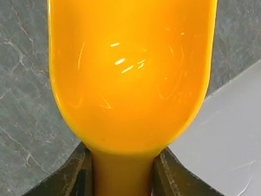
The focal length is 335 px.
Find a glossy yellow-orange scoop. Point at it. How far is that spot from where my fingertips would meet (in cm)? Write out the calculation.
Where the fingertips would meet: pixel (124, 147), depth ≈ 14.9 cm
Glossy yellow-orange scoop: pixel (135, 23), depth ≈ 10.5 cm
Forward = object depth - fingertip depth = 10.5 - 14.9 = -4.4 cm
Right of the fingertips ≈ 0.4 cm
Down from the fingertips ≈ -4.5 cm
Distance = sqrt(forward^2 + right^2 + down^2) = sqrt((-4.4)^2 + 0.4^2 + (-4.5)^2) = 6.3 cm
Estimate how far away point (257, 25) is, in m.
0.667
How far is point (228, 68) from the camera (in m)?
0.666
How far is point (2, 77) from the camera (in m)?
0.400
